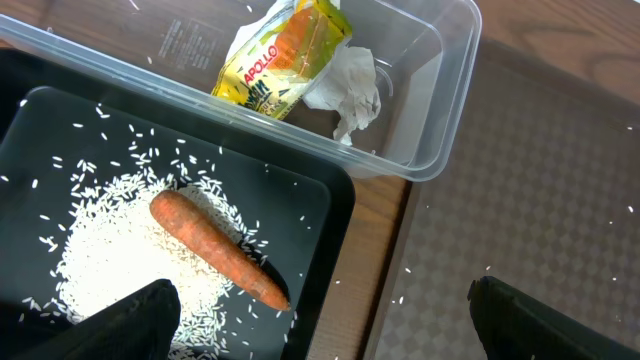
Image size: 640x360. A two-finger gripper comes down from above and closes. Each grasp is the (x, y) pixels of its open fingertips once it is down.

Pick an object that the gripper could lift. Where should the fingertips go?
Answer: [[204, 277], [246, 231]]

